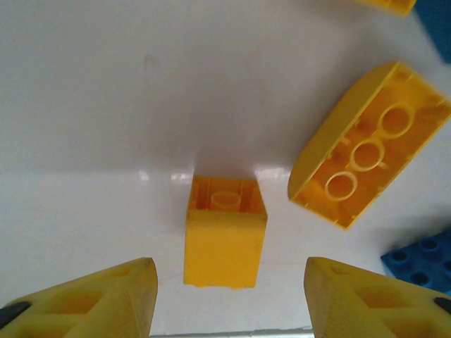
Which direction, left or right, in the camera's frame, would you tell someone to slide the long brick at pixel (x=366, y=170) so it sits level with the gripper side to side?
Left
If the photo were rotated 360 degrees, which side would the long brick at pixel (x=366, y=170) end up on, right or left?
Right
